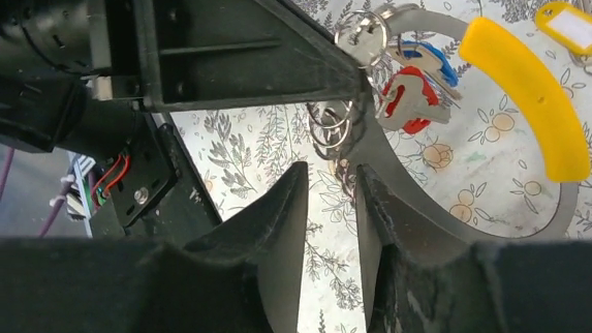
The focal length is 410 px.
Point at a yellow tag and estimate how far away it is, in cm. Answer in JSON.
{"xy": [567, 25], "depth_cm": 24.0}
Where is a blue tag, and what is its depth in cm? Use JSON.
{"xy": [449, 78], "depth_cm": 19.8}
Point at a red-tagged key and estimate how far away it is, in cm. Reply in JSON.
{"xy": [413, 126], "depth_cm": 18.3}
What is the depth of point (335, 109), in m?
0.160
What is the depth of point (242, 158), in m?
0.331
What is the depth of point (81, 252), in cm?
3.4
